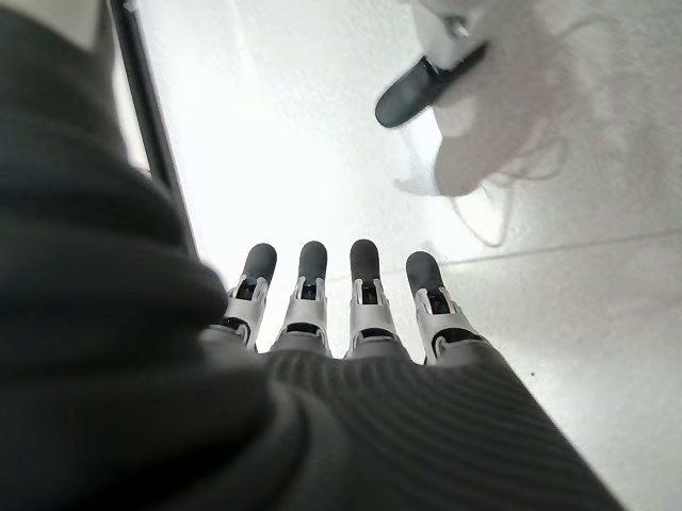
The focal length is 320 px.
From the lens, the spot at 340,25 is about 55.4 centimetres away.
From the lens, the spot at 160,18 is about 67.7 centimetres away.
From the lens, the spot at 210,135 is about 67.6 centimetres away.
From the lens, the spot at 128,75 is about 68.0 centimetres away.
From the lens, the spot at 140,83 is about 70.2 centimetres away.
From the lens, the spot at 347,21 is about 54.9 centimetres away.
